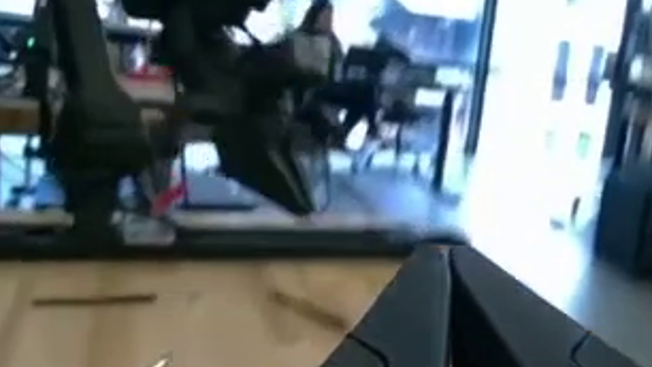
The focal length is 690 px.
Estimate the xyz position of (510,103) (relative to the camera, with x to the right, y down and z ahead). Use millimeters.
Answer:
(1310, -566, 4807)

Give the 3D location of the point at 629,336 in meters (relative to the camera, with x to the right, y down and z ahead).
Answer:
(1.233, 0.618, 2.724)

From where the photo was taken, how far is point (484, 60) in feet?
15.490

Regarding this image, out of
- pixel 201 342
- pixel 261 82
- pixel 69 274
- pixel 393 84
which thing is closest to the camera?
pixel 261 82

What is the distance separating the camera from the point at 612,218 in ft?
11.415

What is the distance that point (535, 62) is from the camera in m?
4.747

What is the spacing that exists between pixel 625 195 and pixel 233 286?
3133 millimetres

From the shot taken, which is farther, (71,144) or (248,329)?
(71,144)

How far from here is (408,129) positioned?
183.18 inches

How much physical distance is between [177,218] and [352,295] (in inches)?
9.60

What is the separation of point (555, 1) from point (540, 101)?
70.1 centimetres

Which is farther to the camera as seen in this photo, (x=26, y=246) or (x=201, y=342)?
(x=26, y=246)

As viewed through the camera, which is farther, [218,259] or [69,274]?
[218,259]

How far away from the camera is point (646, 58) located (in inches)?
157.44

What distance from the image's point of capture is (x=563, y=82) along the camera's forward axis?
4.766 meters

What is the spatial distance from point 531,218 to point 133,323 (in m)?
3.994

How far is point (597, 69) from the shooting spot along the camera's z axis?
4695 millimetres

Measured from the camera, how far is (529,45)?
4715 mm

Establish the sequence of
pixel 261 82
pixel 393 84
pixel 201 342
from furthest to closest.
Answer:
pixel 393 84
pixel 201 342
pixel 261 82

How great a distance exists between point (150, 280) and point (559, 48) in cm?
452.7

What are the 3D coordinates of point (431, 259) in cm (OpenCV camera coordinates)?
(1.5, 1.1, 9.9)

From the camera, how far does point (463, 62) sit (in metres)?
4.719

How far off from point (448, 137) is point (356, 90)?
80.4 cm
